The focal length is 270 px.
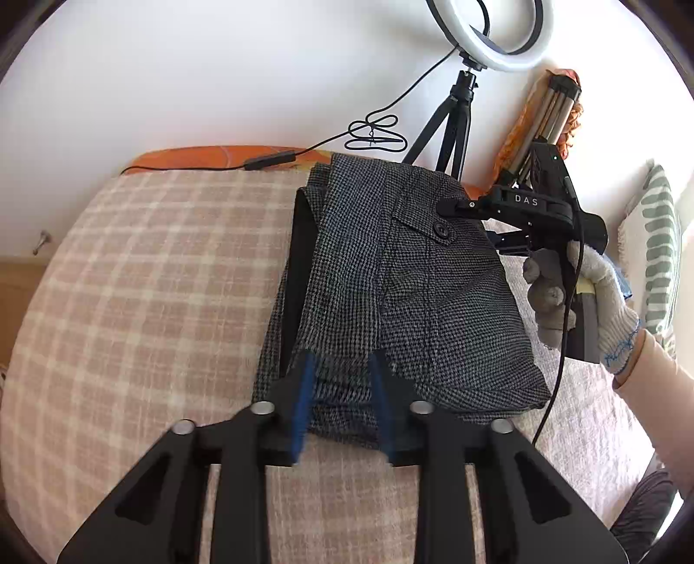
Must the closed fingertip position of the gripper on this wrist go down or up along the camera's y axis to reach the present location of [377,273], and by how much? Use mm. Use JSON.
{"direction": "up", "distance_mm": 44}

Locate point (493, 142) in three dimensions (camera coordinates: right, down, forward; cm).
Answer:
(27.0, -25.8, 36.8)

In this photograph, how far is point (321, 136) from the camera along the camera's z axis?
0.369m

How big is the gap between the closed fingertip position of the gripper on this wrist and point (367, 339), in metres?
0.019

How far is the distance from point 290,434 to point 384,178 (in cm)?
21.5

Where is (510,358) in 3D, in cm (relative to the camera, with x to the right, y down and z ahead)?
(11.7, 4.9, 15.4)

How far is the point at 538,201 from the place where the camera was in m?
0.169

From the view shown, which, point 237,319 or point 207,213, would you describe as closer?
point 237,319

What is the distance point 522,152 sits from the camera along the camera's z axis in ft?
1.128

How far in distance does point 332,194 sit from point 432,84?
11.46 inches

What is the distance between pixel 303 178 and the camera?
309 millimetres

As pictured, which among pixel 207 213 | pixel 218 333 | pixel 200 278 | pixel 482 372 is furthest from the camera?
pixel 207 213

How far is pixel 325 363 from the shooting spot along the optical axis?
0.129 metres

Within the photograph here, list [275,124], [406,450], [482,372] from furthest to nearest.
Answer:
[275,124], [482,372], [406,450]

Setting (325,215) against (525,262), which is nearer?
(325,215)

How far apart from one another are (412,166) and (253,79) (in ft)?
0.865

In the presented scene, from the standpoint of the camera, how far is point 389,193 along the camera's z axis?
0.712 feet

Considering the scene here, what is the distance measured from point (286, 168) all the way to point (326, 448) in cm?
32.6

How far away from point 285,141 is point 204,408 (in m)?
0.382

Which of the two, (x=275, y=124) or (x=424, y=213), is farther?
(x=275, y=124)

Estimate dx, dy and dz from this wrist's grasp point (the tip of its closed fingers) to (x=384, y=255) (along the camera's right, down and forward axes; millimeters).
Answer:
(30, -57, 53)

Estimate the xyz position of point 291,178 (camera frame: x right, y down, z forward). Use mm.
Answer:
(-62, -135, 307)

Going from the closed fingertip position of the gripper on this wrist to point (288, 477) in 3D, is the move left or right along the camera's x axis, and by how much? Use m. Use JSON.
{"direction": "left", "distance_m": 0.031}

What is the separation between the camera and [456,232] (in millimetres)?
224

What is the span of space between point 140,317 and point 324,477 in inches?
6.91

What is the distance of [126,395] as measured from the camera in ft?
0.420

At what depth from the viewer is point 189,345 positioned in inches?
6.40
